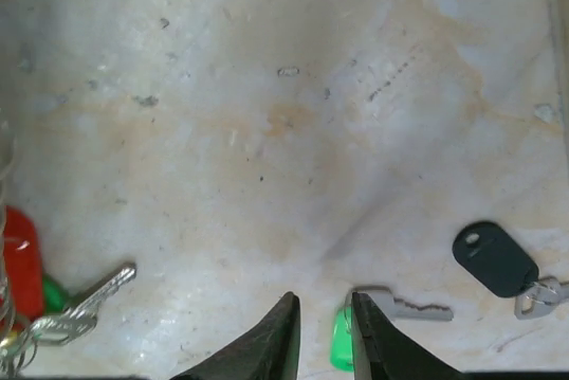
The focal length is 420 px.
Input: Given that the red tag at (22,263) won't move, must the black-tagged key go left or right to reach it?
Output: Left
Input: Would the gripper, opening to 51 millimetres, be wide enough for the black-tagged key? True or false?
Output: True
